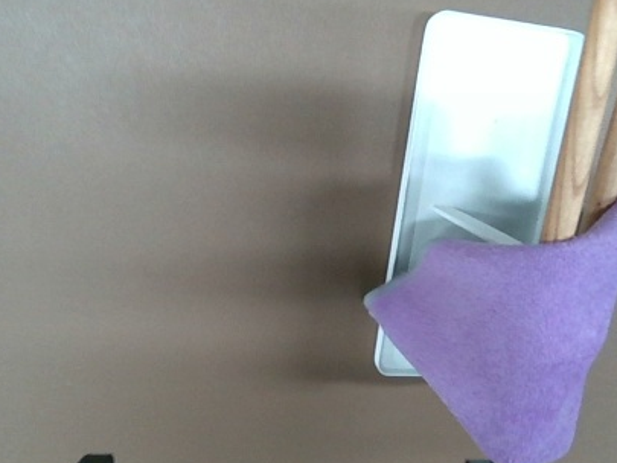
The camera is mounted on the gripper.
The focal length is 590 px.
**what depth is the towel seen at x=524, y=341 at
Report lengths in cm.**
27.7 centimetres.

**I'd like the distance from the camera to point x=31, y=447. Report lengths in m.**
0.389 metres.

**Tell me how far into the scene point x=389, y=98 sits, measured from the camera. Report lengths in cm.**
37.2 centimetres.

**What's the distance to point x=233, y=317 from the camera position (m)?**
0.390 metres.

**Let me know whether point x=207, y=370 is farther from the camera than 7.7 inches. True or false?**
True.

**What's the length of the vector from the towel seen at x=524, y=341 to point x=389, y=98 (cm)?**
17.4 centimetres.

